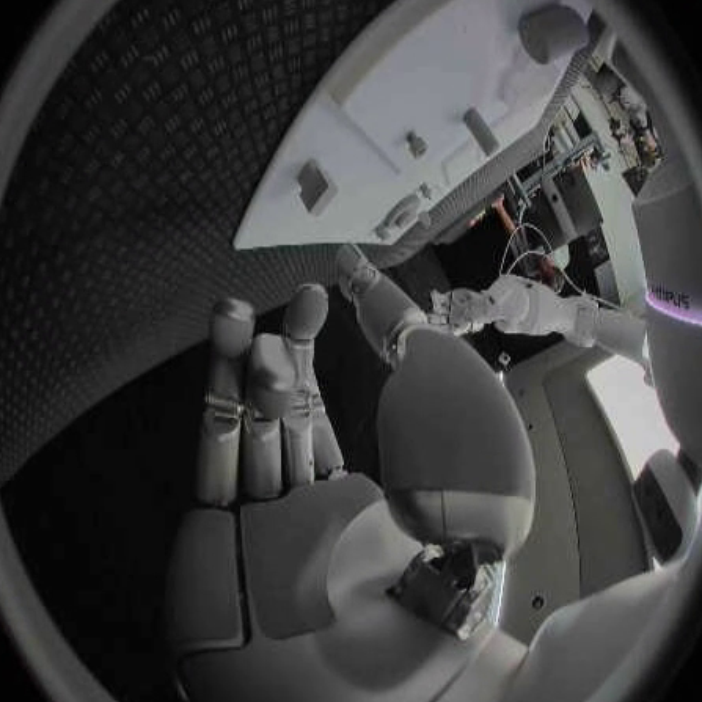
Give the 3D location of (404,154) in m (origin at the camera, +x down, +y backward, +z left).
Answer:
(-0.134, -0.148, -0.046)

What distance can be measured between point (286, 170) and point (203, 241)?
0.069m

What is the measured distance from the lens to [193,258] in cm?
12.3

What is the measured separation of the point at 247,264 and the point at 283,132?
0.113 m

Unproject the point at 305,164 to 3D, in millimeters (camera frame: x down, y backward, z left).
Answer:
(-100, -118, 30)

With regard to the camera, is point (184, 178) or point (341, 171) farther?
point (341, 171)

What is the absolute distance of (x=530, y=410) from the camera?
2.017 m

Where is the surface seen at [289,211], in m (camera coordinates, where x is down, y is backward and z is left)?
(-0.091, -0.154, 0.049)

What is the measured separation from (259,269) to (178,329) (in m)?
0.099

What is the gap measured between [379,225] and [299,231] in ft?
0.536

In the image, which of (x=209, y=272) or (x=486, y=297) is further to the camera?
(x=486, y=297)

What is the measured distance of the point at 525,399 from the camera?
2.165 m

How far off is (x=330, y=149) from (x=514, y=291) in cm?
47.2

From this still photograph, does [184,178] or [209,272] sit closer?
[184,178]

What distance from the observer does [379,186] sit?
20.2 cm

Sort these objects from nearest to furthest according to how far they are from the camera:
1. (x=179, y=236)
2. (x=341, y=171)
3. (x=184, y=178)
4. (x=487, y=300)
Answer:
1. (x=184, y=178)
2. (x=179, y=236)
3. (x=341, y=171)
4. (x=487, y=300)

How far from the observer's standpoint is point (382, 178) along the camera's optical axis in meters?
0.191

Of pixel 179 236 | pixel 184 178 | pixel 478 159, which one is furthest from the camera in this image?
pixel 478 159

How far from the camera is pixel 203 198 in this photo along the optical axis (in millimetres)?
93

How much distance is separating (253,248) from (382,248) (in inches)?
14.59

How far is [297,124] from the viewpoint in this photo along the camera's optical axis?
0.090 m

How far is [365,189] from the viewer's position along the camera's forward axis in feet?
0.632

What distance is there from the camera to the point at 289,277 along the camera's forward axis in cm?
27.6
